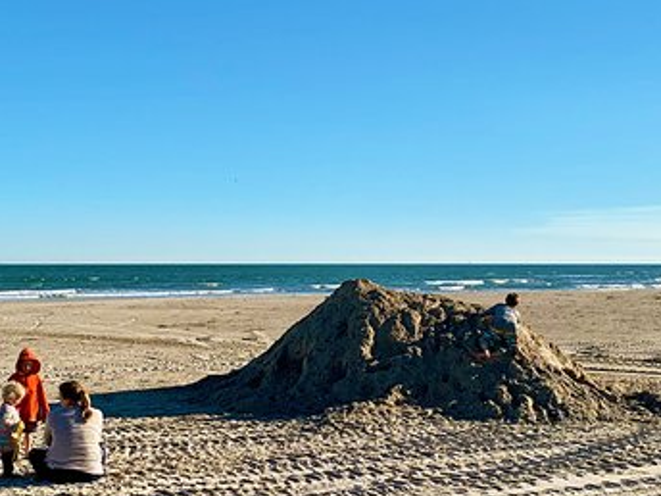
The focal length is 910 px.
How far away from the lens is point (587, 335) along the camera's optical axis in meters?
29.0

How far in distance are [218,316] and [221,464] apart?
2760 cm

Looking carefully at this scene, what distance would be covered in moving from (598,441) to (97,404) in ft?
27.7

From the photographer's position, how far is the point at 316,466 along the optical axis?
11.0m

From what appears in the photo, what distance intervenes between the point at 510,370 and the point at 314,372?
322cm

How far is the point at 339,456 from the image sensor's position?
11500mm

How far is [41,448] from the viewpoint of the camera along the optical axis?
1042 cm

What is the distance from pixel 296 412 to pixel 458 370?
8.92 ft

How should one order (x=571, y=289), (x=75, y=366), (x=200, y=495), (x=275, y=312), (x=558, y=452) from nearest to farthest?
(x=200, y=495), (x=558, y=452), (x=75, y=366), (x=275, y=312), (x=571, y=289)

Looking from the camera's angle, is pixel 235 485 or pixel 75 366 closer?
pixel 235 485

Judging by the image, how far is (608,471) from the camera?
10871 millimetres

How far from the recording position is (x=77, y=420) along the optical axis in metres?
10.1

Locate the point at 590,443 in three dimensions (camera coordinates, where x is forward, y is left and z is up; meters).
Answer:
(12.47, -3.59, -2.69)

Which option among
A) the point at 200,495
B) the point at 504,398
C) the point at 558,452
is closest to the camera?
the point at 200,495

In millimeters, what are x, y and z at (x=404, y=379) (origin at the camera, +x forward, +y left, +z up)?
(14816, -1210, -2147)

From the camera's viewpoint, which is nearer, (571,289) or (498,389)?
(498,389)

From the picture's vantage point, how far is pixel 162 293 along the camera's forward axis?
2531 inches

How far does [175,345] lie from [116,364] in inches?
179

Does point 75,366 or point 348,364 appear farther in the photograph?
point 75,366

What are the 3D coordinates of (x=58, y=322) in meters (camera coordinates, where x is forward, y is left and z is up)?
(35.20, 10.38, -2.84)

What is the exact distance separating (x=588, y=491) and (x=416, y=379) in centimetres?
509

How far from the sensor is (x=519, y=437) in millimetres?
12819

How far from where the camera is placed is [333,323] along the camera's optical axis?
1594cm
